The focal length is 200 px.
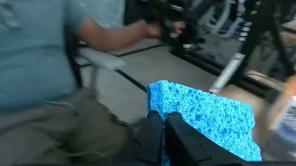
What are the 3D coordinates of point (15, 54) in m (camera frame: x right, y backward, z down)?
(-0.390, -0.580, -0.084)

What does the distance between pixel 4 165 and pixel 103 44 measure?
51.5 cm

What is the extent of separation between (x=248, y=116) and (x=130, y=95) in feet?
5.974

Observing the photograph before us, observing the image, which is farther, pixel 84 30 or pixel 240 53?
pixel 84 30

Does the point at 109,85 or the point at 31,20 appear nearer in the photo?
the point at 31,20

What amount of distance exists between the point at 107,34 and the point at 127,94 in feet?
4.063

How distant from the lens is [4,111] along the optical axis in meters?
0.593

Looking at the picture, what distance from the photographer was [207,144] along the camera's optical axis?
0.068 metres

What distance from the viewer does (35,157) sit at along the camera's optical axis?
53.1 cm

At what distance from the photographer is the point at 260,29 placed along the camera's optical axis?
0.562 meters

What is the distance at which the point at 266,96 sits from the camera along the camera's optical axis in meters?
0.565

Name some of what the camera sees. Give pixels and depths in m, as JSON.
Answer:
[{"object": "grey-blue shirt", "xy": [16, 50], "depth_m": 0.578}]

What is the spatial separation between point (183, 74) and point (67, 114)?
1.994 metres

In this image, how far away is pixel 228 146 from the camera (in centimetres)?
13.8

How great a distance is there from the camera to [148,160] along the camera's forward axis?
0.189 ft

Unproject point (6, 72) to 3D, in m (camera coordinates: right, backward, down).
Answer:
(-0.417, -0.578, -0.030)

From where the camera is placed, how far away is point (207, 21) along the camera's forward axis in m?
2.724

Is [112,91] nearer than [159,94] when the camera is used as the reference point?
No
